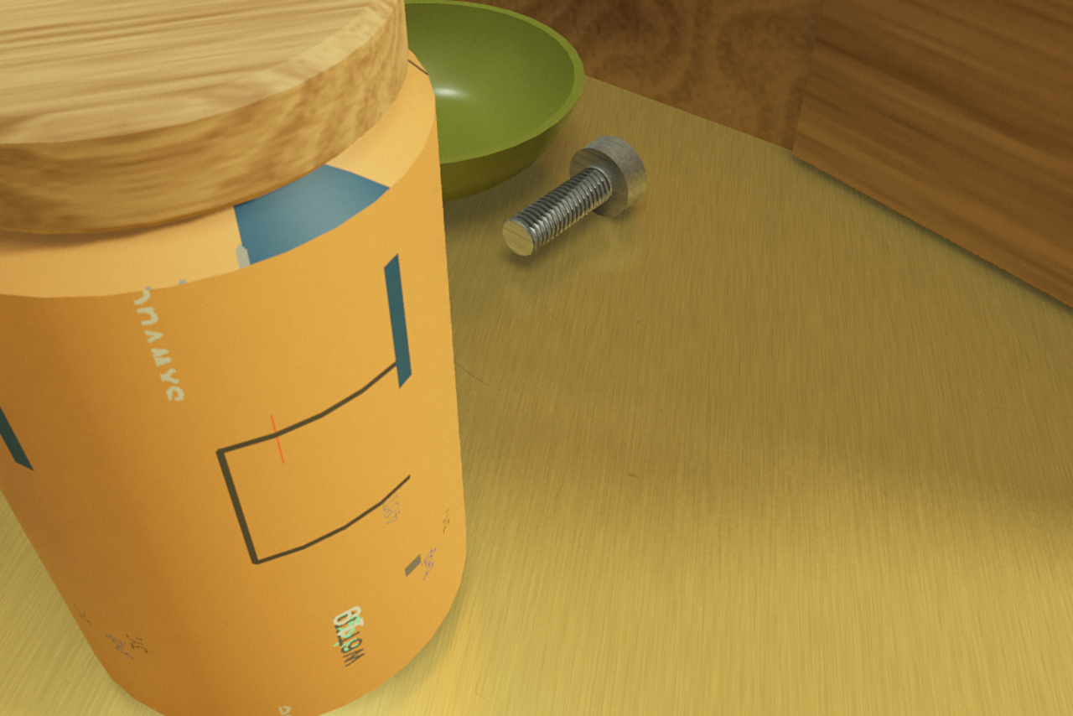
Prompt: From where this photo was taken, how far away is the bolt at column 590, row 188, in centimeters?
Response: The distance between the camera and the bolt at column 590, row 188 comes out to 29.7 centimetres.

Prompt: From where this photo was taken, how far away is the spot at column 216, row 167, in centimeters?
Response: The distance between the camera and the spot at column 216, row 167 comes out to 11.2 centimetres.

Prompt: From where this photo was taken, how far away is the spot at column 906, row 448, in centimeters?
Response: The distance between the camera and the spot at column 906, row 448 comes out to 24.4 centimetres.

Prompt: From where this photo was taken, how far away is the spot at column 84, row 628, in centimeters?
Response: The distance between the camera and the spot at column 84, row 628 comes out to 18.0 centimetres.

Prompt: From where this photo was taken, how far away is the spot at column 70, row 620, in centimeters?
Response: The distance between the camera and the spot at column 70, row 620 comes out to 20.9 centimetres.

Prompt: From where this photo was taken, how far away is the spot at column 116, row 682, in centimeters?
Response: The distance between the camera and the spot at column 116, row 682 comes out to 19.9 centimetres.

